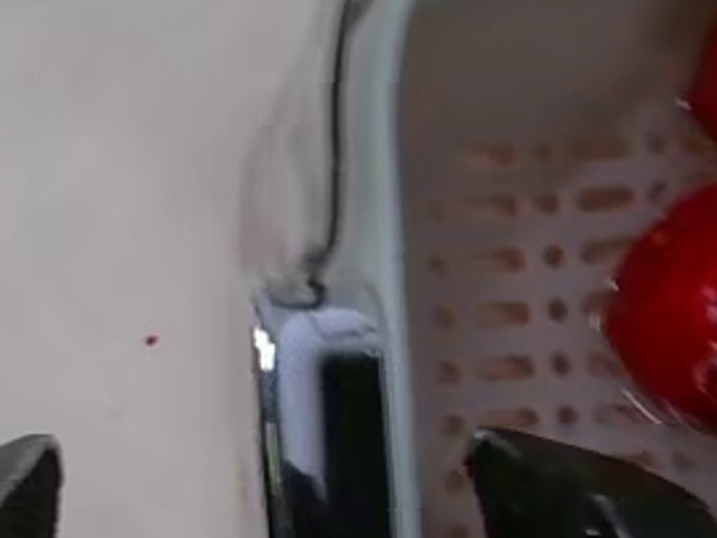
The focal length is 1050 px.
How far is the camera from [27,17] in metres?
0.159

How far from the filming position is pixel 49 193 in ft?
0.513

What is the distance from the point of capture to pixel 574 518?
0.090 metres

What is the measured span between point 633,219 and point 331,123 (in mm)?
77

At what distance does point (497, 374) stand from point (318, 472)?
7.0cm

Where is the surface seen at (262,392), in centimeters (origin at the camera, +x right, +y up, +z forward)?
(-0.9, -1.1, 9.2)

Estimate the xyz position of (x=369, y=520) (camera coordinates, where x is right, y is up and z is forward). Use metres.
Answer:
(0.001, -0.021, 0.089)

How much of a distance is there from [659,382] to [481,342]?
0.080 ft

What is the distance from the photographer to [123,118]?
0.527ft

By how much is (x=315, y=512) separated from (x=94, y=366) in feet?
0.249

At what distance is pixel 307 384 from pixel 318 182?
19 mm

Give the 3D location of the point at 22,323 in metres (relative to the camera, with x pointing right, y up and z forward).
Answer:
(-0.051, -0.008, 0.153)

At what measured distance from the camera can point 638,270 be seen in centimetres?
15.1

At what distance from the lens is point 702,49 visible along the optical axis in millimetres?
159

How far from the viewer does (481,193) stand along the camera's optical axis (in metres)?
0.158

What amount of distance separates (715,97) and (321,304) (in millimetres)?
84

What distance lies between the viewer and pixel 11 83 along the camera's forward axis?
15.7 centimetres

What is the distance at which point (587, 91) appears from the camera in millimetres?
161
